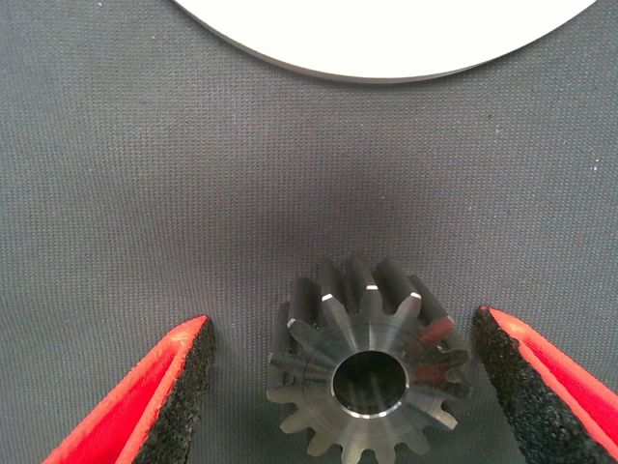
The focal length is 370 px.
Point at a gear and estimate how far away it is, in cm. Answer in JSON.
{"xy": [368, 358], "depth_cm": 8.0}
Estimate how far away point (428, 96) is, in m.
0.083
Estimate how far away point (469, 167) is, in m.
0.088
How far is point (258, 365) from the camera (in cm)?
10.1
